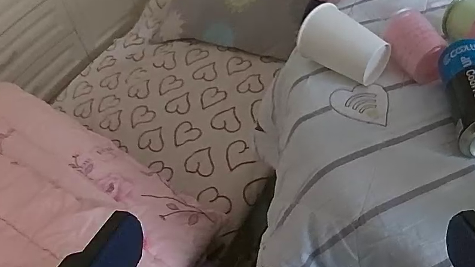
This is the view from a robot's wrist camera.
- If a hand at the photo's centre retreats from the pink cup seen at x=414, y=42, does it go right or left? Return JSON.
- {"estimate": "left"}
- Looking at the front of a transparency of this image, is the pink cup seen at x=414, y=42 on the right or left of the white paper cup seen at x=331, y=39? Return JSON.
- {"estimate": "right"}
